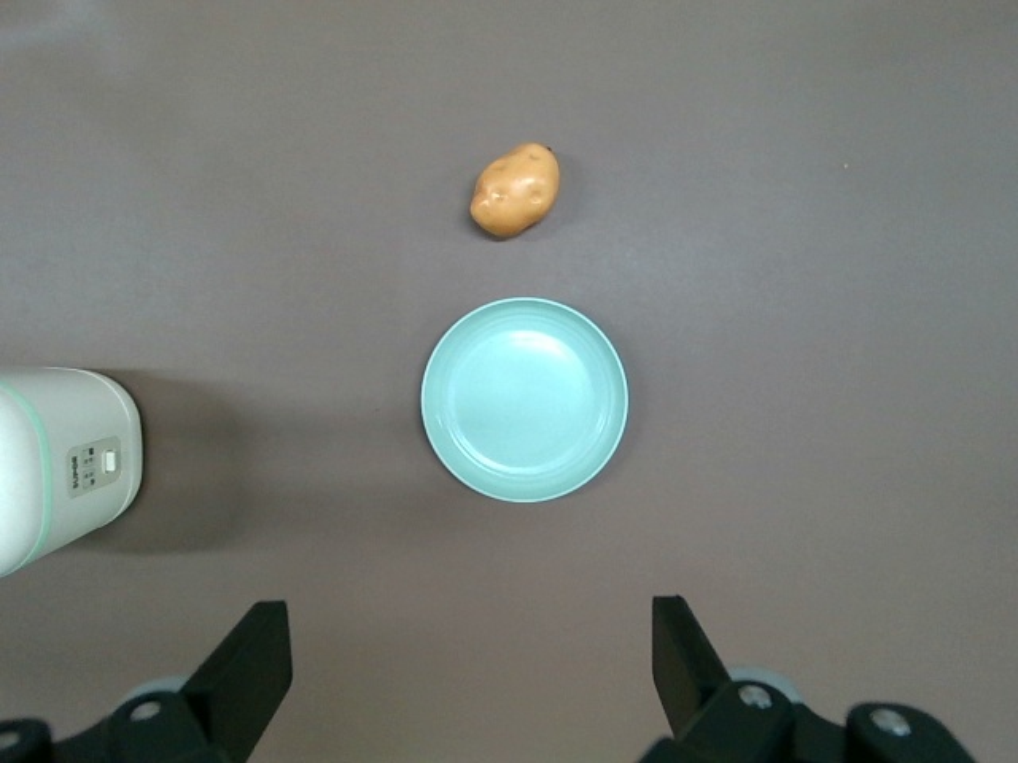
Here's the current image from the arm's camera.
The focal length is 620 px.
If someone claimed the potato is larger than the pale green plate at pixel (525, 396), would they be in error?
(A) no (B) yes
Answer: B
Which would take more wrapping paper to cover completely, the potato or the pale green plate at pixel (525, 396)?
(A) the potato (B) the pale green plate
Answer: B
